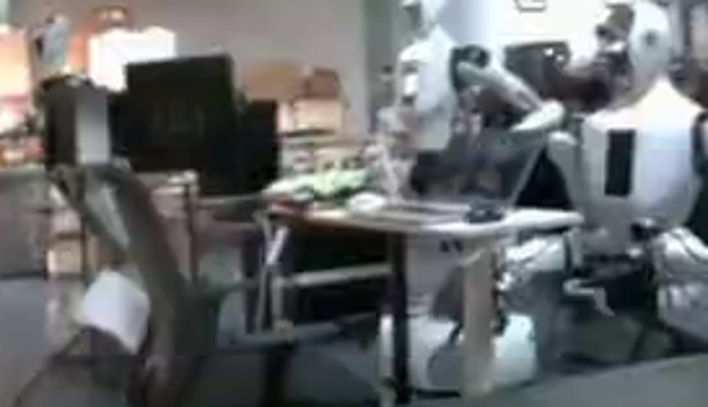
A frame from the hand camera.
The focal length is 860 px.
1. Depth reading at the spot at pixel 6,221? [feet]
~19.1ft
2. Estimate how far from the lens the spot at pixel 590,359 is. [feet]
~11.0ft
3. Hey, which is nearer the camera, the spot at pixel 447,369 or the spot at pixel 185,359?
The spot at pixel 185,359
